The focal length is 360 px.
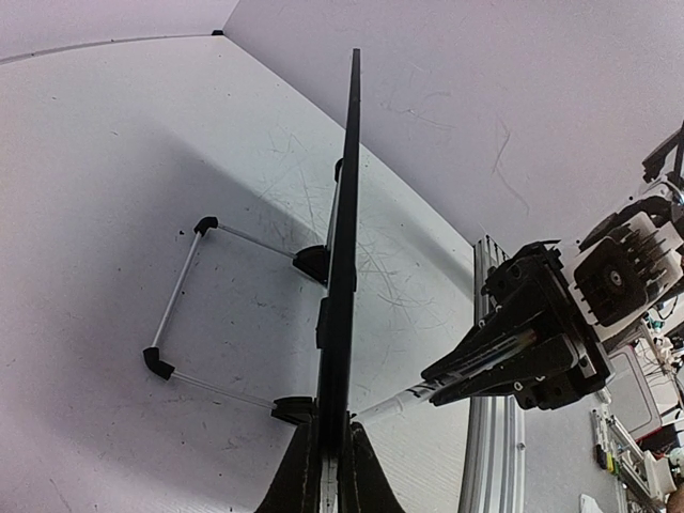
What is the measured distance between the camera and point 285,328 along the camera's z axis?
0.318m

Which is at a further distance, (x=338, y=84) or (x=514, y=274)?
(x=338, y=84)

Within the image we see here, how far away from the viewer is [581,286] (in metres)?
0.156

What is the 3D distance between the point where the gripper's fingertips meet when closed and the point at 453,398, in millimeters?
101

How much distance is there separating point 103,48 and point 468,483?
0.727 metres

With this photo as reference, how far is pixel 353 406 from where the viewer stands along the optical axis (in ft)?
1.001

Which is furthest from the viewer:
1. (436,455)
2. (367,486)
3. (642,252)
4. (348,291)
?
(436,455)

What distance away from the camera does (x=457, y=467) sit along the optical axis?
0.325 m

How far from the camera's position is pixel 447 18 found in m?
0.565

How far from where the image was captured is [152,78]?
0.428 m

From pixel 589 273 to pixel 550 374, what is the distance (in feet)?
0.199

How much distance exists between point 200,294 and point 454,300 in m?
0.391

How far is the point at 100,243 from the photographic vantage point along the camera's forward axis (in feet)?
0.830

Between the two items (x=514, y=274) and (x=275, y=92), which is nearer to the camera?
(x=514, y=274)

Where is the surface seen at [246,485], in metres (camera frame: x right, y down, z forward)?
(-0.059, 0.161, 0.208)

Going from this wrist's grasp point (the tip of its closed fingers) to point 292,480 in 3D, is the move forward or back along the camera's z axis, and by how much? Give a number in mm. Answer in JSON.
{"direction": "back", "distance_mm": 29}

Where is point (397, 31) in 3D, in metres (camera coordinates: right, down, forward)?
(0.124, -0.420, 0.609)

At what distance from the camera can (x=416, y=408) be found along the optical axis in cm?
34.7

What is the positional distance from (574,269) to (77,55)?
58.5cm

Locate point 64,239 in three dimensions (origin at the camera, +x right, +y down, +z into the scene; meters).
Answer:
(-0.210, -0.008, 0.233)

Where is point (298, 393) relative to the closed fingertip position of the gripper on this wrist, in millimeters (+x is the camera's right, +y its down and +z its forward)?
(-28, 66, 188)

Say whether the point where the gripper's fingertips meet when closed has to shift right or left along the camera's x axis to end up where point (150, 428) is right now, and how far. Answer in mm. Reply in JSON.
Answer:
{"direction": "left", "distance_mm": 119}

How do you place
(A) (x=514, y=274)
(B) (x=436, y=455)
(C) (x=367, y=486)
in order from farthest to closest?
1. (B) (x=436, y=455)
2. (A) (x=514, y=274)
3. (C) (x=367, y=486)

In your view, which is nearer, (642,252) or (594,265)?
(642,252)

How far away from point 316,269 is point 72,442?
0.891ft

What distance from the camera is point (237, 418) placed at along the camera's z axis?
0.782ft

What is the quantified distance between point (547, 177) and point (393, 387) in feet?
1.771
